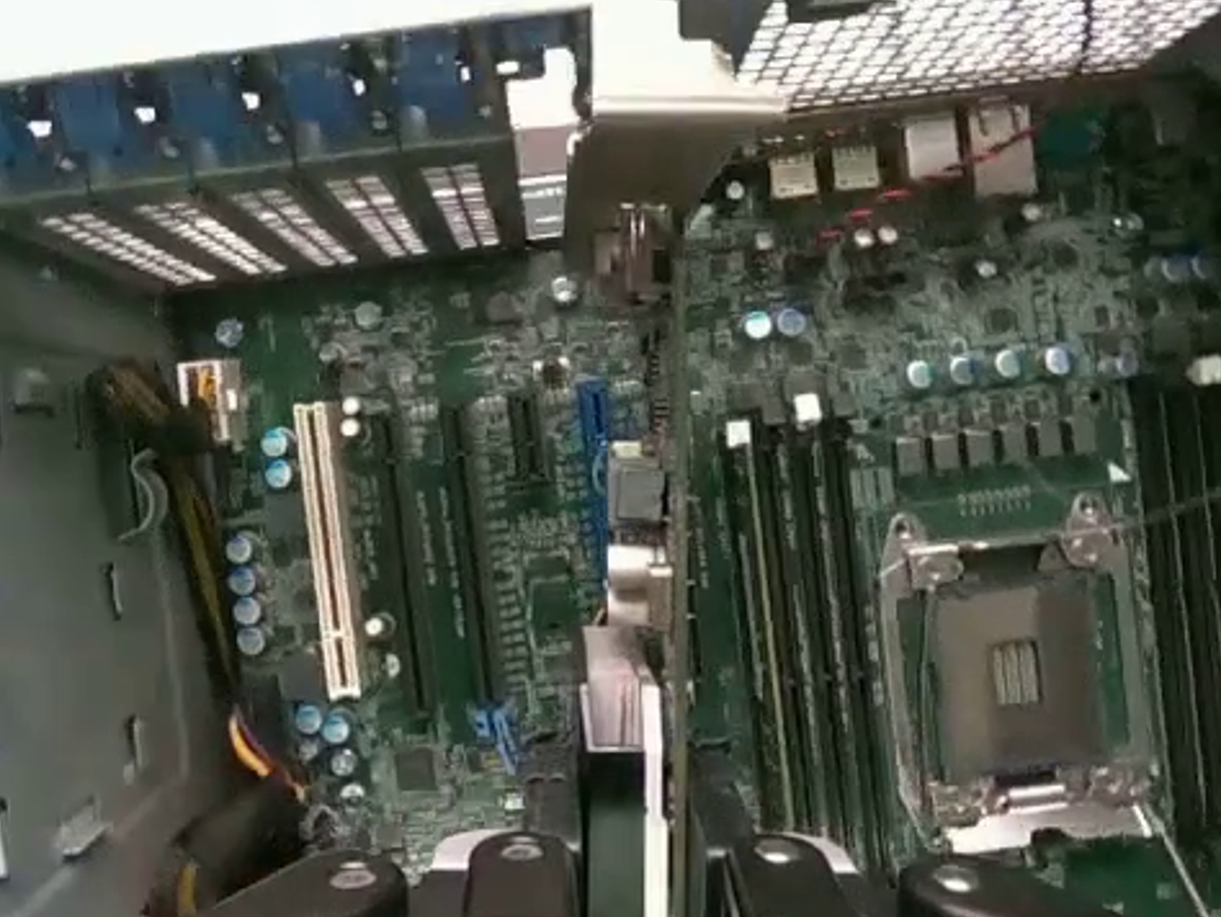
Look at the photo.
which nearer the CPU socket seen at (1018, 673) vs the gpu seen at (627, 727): The gpu.
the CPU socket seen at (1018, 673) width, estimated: 3 inches.
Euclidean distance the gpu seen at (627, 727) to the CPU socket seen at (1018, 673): 8 inches.
